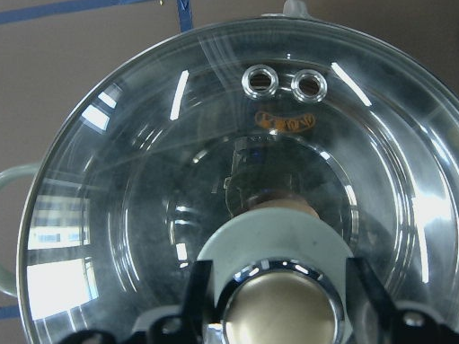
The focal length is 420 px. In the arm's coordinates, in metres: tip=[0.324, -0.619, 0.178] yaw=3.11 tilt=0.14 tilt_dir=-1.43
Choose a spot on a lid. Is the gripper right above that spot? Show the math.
Lid: pixel (307, 114)
Spot straight below the gripper: (280, 281)
Offset right in the picture ~ 0.024 m
Offset up in the picture ~ 0.072 m
Picture right, in the arm's axes = (cos(yaw), sin(yaw)) = (cos(3.11), sin(3.11)) = (-1.000, 0.032)
Picture up, in the arm's axes = (-sin(yaw), cos(yaw)) = (-0.032, -1.000)
Move = offset right * picture right + offset up * picture up = 0.024 * (-1.000, 0.032) + 0.072 * (-0.032, -1.000) = (-0.026, -0.071) m
Target = tip + move = (0.324, -0.619) + (-0.026, -0.071) = (0.298, -0.690) m
Distance to move = sqrt((-0.026)**2 + (-0.071)**2) = 0.076 m
Lined up (within 0.02 m)? 0.076 >= 0.02, so no
